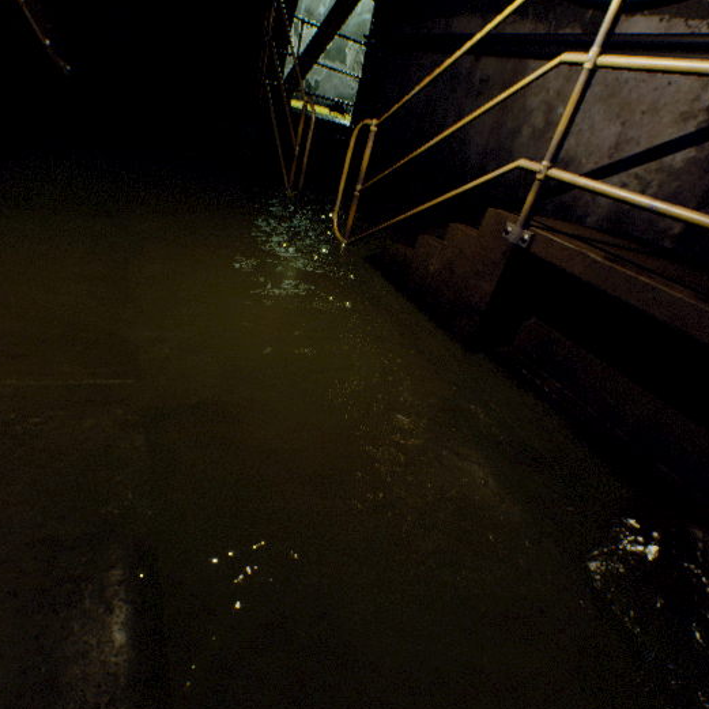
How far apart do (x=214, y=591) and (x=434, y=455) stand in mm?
1111

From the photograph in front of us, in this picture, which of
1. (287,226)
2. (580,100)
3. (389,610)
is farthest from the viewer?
(287,226)

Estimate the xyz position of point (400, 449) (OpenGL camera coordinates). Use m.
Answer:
(0.21, -0.43, -2.02)

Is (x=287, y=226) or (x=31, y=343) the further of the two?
(x=287, y=226)

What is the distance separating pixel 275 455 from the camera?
1792 millimetres

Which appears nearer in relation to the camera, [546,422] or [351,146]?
[546,422]

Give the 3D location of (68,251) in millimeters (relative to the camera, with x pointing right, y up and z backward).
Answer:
(-1690, 618, -2524)

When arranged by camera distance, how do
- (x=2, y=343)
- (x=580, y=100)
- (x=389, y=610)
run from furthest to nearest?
1. (x=580, y=100)
2. (x=2, y=343)
3. (x=389, y=610)

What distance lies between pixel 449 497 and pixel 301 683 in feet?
2.98

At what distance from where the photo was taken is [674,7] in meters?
2.73

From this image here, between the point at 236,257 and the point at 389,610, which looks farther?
the point at 236,257

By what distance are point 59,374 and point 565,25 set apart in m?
4.28

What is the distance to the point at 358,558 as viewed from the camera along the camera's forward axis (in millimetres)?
1498

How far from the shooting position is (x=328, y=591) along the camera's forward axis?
1.38 metres

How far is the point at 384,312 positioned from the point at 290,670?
7.67 ft

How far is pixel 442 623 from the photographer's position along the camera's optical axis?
139cm

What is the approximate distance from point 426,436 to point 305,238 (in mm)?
2856

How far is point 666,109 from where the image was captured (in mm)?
2824

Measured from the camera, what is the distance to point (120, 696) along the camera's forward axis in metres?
0.94

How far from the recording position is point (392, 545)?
1.58 metres

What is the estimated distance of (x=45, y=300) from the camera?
2.04m

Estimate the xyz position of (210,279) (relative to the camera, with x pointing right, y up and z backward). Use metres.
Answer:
(-1.01, 0.53, -3.01)

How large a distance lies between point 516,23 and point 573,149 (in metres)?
1.42
